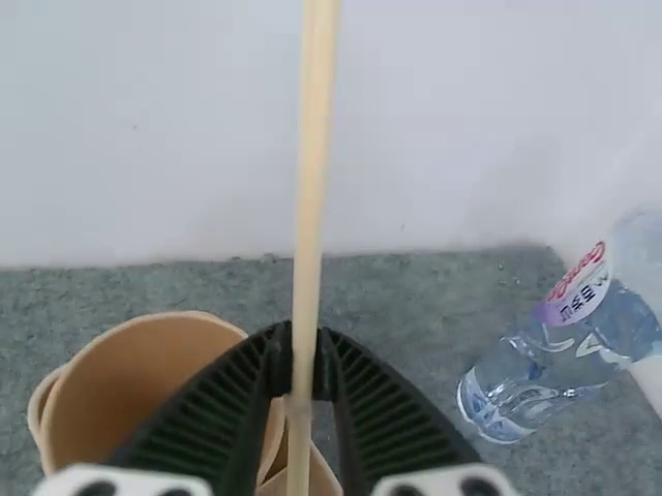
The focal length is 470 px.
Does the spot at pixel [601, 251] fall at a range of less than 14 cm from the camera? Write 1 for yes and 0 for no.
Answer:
0
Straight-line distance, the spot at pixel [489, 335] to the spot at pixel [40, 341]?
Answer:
I get 36 cm.
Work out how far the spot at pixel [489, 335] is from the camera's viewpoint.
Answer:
About 42 cm.
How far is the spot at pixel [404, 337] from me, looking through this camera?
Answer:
It's 40 cm away.
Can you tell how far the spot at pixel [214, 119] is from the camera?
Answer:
Somewhere near 31 cm.
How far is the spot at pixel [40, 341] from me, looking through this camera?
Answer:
It's about 33 cm away.
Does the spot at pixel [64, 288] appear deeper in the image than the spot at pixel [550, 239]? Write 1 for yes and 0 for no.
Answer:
0
